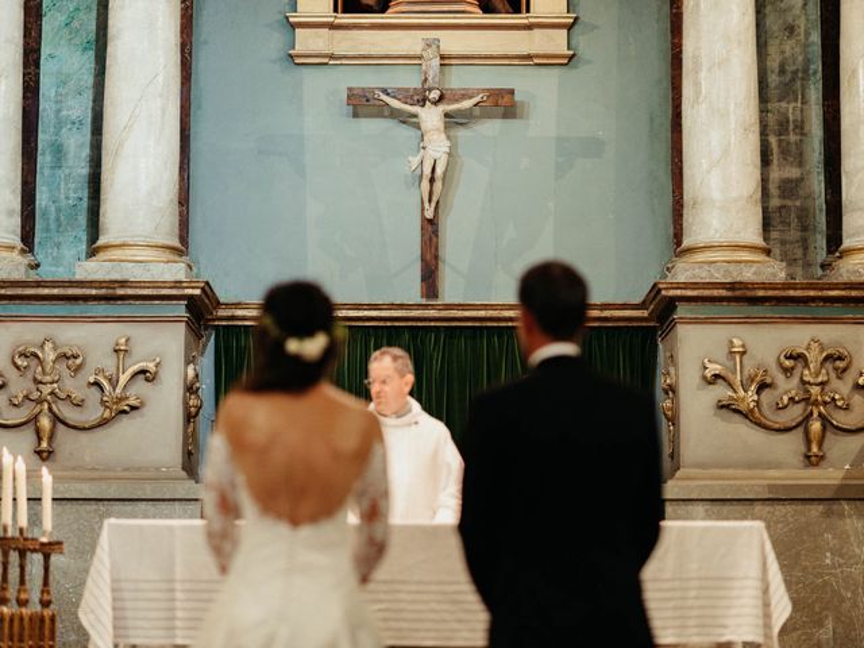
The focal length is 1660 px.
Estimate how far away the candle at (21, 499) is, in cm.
728.7
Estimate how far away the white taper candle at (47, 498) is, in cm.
728.9
